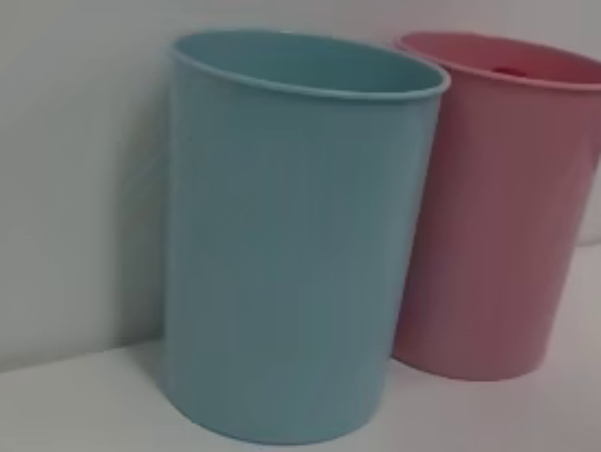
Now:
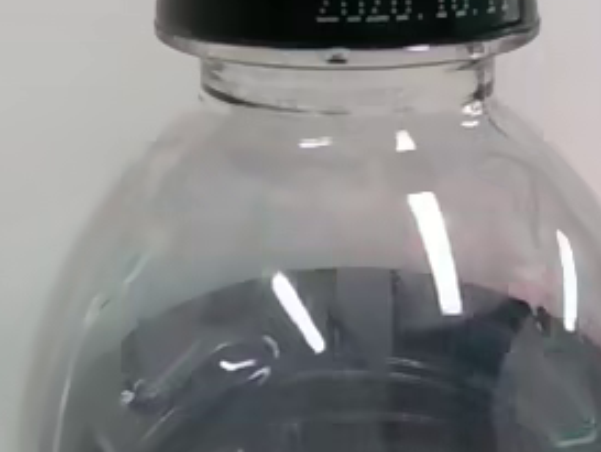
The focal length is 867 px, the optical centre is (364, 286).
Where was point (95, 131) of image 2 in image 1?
out of view
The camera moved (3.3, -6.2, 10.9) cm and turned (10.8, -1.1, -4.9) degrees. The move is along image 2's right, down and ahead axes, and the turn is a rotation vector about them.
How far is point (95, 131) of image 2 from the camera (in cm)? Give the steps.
Match in image 1: out of view, so can't triangulate
Estimated depth ≈ 42.6 cm
